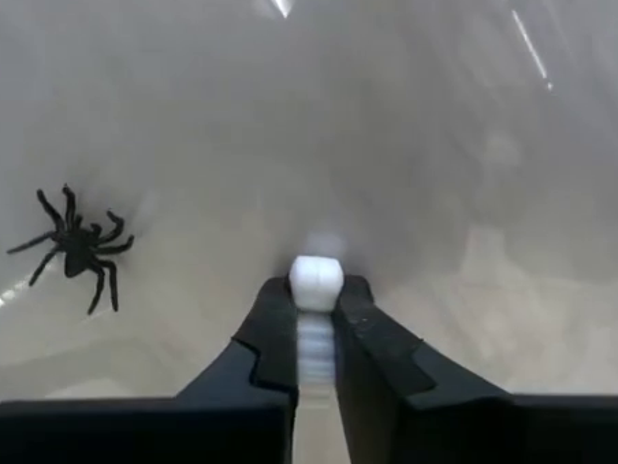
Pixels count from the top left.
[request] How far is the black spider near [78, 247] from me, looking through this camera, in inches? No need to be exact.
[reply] Roughly 4in.
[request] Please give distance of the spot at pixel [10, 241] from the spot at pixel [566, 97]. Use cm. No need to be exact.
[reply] 12cm
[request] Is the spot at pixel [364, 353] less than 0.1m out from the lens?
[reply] yes
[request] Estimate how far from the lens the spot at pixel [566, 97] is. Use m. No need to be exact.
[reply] 0.08m, roughly.
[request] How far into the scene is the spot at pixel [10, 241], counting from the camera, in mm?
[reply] Somewhere near 97mm.
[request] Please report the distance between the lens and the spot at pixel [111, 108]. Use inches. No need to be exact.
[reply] Estimated at 3in.
